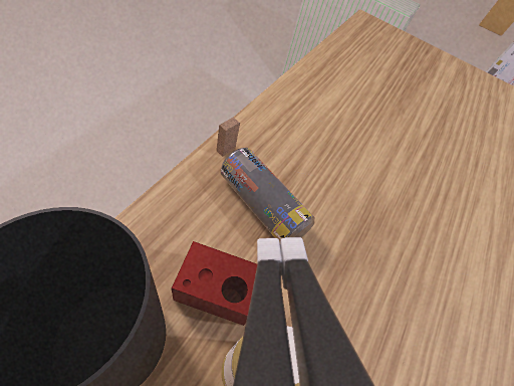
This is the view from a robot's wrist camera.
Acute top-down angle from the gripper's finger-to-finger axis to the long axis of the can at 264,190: 52°
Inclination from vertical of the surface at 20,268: 0°
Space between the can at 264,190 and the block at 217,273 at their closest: 4.4 cm
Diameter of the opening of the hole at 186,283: 0.8 cm
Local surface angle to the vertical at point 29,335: 1°
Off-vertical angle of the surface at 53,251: 0°
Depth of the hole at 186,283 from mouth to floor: 0.4 cm
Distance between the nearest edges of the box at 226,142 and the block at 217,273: 15.8 cm
